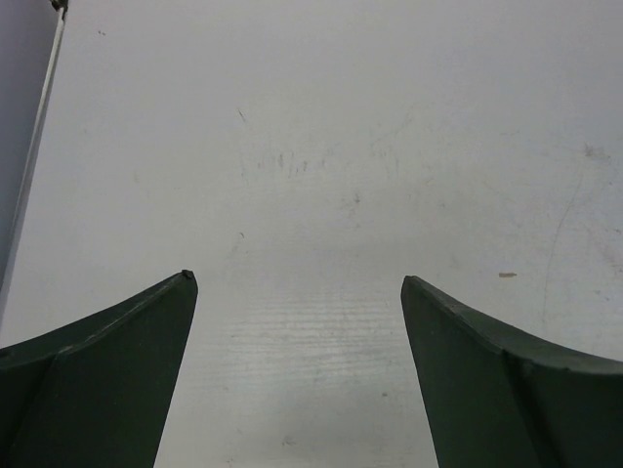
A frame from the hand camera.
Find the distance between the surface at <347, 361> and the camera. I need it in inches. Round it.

10 inches

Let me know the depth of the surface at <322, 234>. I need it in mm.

299 millimetres

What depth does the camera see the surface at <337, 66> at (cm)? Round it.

35 centimetres

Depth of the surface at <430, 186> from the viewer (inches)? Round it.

12 inches

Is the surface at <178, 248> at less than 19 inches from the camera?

Yes

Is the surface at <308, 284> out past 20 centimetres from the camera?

Yes

